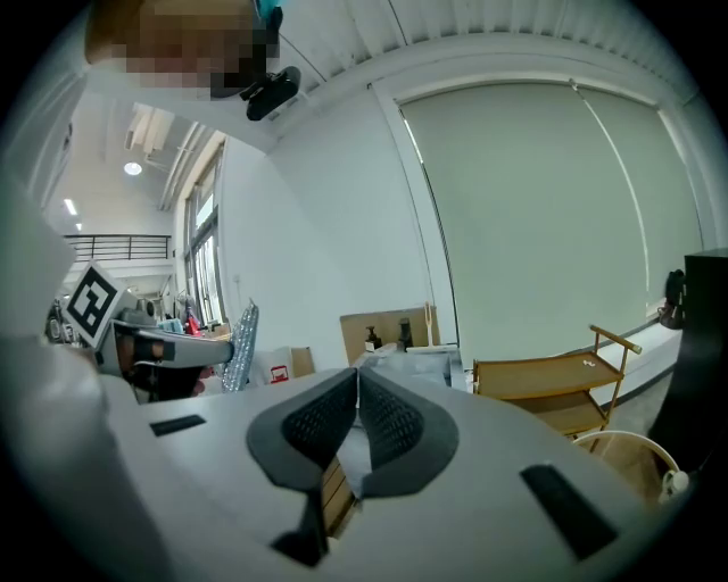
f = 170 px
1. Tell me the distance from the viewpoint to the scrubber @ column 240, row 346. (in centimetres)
~14.9 cm.
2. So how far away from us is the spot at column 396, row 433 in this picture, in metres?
~0.067 m.
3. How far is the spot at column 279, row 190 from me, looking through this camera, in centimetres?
~131.0 cm.
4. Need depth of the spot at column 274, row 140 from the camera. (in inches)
~49.8 in.
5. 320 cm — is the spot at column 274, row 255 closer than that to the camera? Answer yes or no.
Yes.
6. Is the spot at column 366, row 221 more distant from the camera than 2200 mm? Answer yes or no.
No.
